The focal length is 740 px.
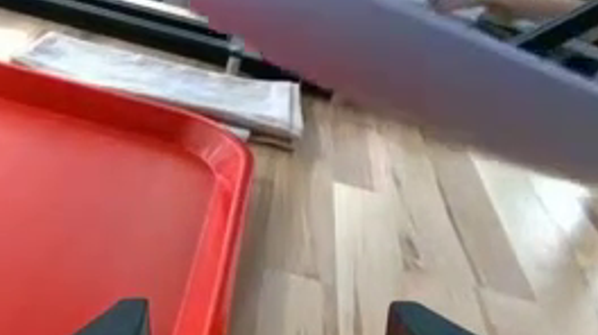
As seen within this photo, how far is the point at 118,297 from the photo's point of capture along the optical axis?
357mm

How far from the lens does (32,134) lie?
48.8 cm

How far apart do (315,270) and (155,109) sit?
0.601ft

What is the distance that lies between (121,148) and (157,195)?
0.066 metres

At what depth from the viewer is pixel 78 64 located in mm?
609

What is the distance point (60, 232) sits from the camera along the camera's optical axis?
0.393m

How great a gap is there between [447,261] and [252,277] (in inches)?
5.90

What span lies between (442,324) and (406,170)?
52.8 centimetres

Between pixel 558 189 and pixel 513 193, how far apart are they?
6.1 centimetres

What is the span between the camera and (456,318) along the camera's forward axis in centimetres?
43.7

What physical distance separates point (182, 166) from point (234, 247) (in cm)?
12.8

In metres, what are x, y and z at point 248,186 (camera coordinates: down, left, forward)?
(0.013, 0.034, 0.466)

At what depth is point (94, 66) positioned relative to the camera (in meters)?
0.616

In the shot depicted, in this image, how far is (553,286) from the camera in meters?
0.508

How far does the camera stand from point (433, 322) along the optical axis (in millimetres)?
99

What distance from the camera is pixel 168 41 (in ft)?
2.419

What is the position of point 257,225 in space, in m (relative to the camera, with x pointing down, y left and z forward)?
(0.037, 0.028, 0.470)

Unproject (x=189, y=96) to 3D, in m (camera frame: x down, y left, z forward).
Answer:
(-0.059, 0.093, 0.613)
